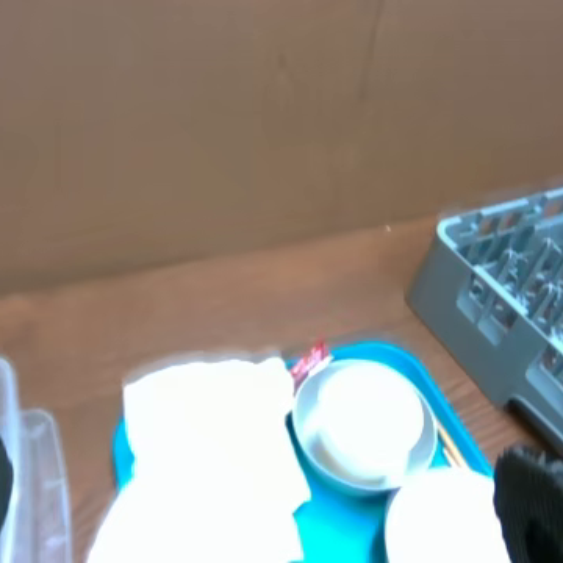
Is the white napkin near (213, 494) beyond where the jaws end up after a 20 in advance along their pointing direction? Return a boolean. false
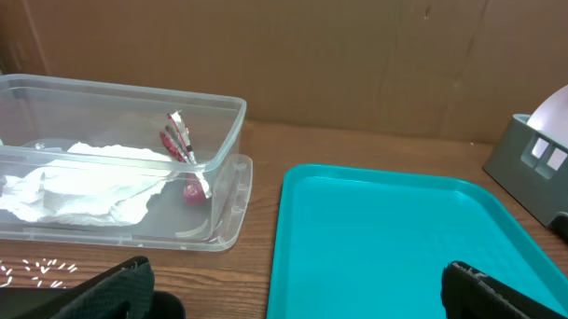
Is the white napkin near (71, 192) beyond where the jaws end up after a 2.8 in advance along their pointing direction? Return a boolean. true
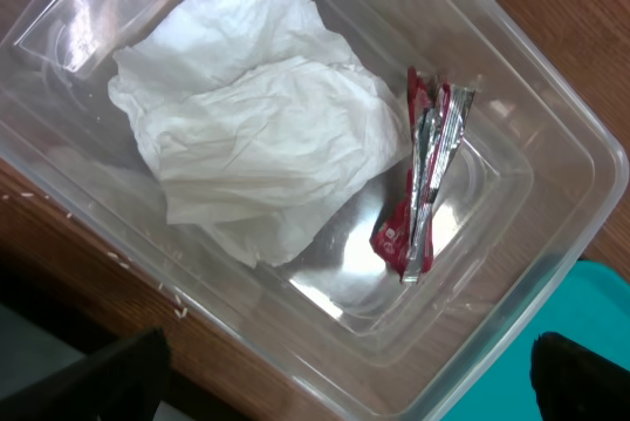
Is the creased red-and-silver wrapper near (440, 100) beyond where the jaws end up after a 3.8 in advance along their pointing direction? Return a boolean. true
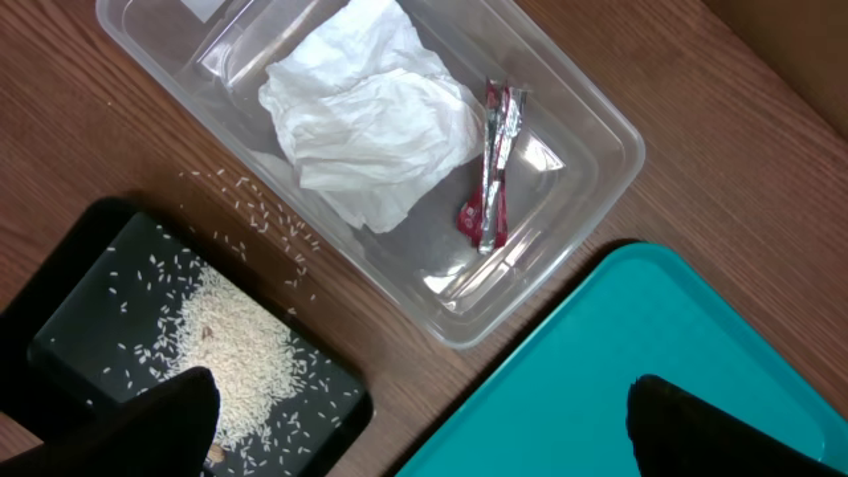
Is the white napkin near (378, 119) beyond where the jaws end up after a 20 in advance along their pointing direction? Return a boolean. false
